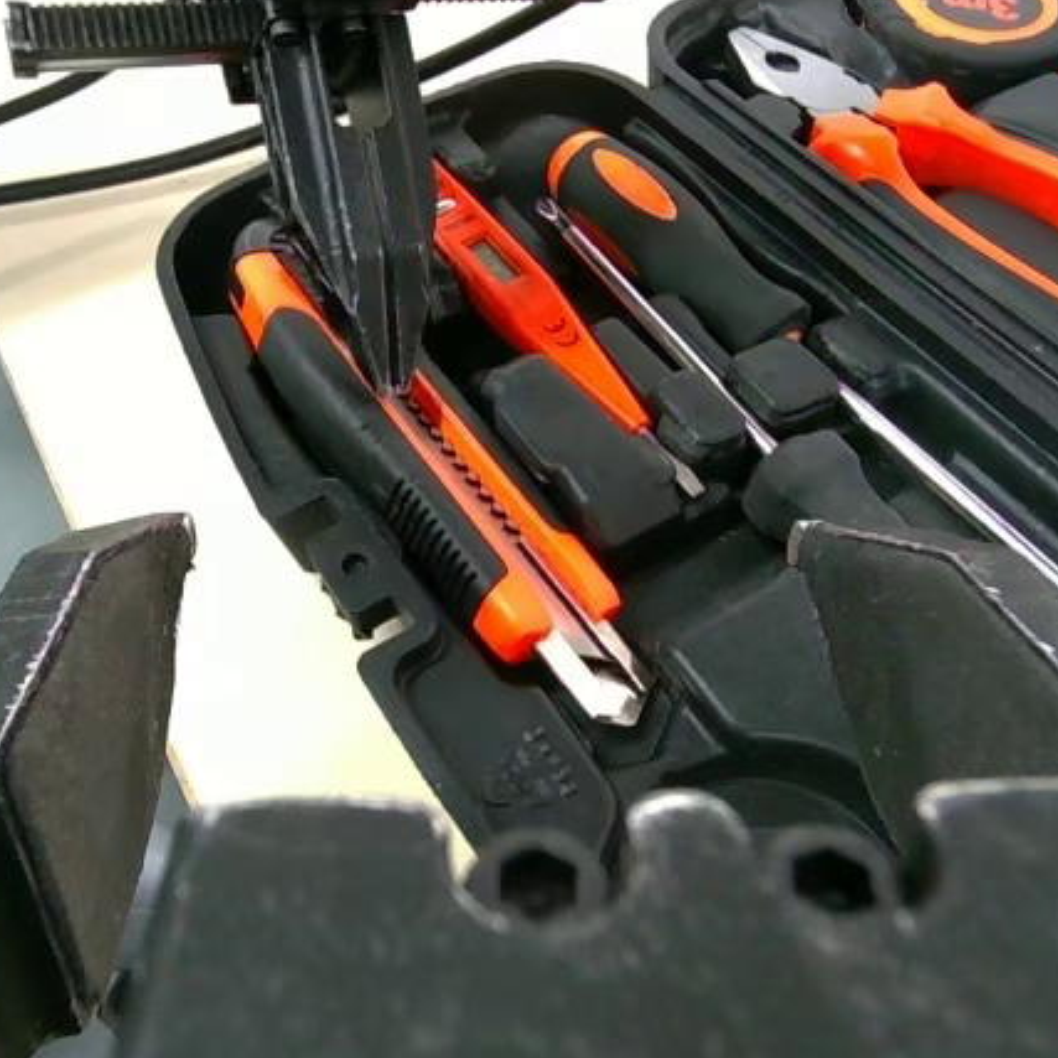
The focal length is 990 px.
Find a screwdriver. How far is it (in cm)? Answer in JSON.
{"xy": [526, 585], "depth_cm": 18.0}
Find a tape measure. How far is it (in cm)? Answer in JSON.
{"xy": [967, 21], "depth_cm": 27.2}
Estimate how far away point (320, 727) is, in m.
0.195
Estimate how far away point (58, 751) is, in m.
0.065
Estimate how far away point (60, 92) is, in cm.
31.6
